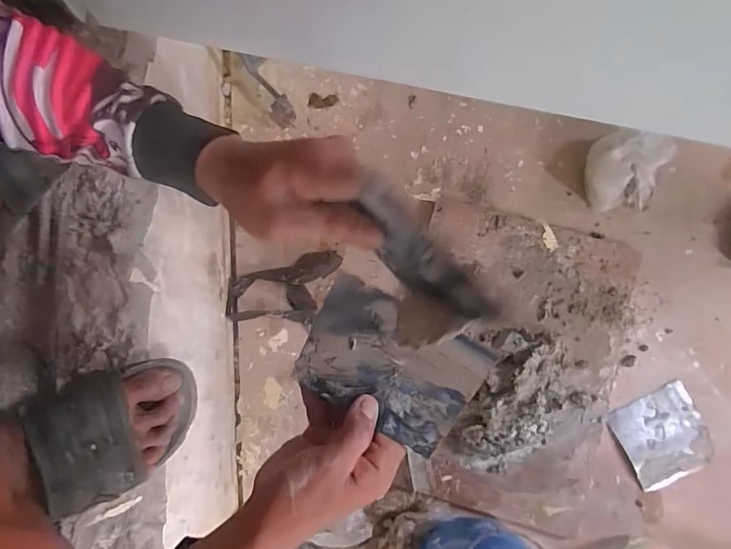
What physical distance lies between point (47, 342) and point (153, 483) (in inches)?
7.89

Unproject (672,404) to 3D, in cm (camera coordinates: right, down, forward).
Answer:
(50.5, 21.4, 73.4)

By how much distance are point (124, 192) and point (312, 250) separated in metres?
0.322

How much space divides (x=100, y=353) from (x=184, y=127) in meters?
0.322

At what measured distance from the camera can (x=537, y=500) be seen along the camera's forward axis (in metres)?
0.697

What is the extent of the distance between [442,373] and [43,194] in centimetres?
48.5

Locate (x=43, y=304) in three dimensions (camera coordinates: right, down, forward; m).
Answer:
(-0.365, 0.034, 0.506)

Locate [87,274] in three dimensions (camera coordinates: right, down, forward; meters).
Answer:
(-0.321, 0.000, 0.514)

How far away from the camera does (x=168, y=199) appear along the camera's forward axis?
579mm

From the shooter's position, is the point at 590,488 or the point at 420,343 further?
the point at 590,488

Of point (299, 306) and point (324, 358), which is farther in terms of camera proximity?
point (299, 306)

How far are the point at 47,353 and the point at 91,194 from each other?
0.190 metres

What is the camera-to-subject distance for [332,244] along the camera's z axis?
79.5 cm

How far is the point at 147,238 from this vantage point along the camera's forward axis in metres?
0.529

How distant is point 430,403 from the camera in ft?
1.113

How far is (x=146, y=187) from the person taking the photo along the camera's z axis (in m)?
0.552

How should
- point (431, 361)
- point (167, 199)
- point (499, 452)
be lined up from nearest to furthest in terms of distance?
point (431, 361), point (167, 199), point (499, 452)

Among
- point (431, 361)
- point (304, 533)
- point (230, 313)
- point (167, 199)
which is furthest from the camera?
point (230, 313)

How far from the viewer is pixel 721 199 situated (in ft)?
2.648

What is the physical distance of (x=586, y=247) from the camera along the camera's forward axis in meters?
0.770

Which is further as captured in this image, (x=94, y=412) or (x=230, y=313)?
(x=230, y=313)

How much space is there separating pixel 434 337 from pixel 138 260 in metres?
0.406

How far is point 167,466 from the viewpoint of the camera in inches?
21.00
